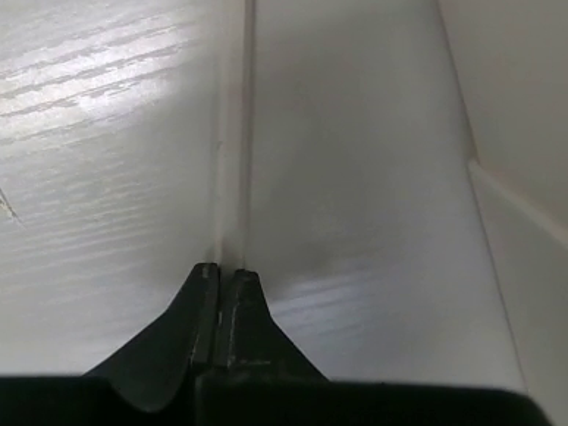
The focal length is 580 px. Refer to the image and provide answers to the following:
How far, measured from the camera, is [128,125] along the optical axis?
135 millimetres

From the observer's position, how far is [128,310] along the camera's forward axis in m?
0.152

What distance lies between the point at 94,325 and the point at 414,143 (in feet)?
0.314

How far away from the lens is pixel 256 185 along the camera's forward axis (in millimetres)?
143

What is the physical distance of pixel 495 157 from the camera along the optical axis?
13.1 centimetres

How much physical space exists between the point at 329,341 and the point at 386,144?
5.6 cm

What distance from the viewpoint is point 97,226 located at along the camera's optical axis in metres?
0.143

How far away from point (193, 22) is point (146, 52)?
0.013 metres

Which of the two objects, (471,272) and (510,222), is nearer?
(510,222)

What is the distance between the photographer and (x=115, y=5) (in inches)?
4.96

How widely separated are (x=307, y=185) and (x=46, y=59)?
0.224 ft

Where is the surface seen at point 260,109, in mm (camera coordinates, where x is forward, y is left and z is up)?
(136, 6, 24)

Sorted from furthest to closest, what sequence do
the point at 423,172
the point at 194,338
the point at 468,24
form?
the point at 423,172, the point at 468,24, the point at 194,338

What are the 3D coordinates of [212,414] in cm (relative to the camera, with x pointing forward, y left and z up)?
(3.2, 0.4, -1.1)

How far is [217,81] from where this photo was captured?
0.133 meters

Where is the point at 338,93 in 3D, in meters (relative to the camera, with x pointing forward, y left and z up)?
(0.137, -0.013, 0.028)

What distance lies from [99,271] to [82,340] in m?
0.022

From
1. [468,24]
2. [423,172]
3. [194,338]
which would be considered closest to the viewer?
[194,338]

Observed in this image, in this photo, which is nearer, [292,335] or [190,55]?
[190,55]

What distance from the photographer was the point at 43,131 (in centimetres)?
13.4

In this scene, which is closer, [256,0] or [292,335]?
[256,0]

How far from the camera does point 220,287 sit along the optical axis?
129 mm

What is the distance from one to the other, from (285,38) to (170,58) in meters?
0.026
